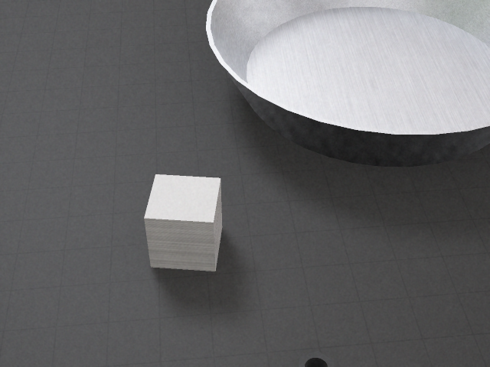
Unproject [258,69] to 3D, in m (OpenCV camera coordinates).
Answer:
(0.010, -0.081, 0.514)

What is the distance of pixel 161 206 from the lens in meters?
0.366

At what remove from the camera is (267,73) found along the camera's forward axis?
0.510 meters

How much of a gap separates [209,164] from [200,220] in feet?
0.304

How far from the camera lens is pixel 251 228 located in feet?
1.331

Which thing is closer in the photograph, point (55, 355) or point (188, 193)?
point (55, 355)

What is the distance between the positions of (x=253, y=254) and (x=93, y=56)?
0.744 ft

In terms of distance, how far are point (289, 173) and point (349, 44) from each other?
14.8 cm

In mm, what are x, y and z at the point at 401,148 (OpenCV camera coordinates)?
(90, -20, 416)

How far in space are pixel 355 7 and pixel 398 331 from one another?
1.015ft

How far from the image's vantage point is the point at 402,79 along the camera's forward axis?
50.5cm

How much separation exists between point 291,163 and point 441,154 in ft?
0.295

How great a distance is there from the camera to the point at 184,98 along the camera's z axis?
49.6 centimetres

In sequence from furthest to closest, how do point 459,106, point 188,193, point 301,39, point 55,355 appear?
1. point 301,39
2. point 459,106
3. point 188,193
4. point 55,355

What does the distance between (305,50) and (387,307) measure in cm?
23.4

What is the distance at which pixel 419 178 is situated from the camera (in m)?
0.436

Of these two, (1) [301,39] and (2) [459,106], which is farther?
(1) [301,39]

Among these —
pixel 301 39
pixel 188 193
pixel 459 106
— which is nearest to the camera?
pixel 188 193

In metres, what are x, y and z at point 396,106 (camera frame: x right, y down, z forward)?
(0.101, -0.051, 0.482)

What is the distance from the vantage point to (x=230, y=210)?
416mm

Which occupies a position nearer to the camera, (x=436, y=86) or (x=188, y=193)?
(x=188, y=193)

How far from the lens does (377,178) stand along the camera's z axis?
0.436 metres

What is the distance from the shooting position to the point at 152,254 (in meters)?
0.378
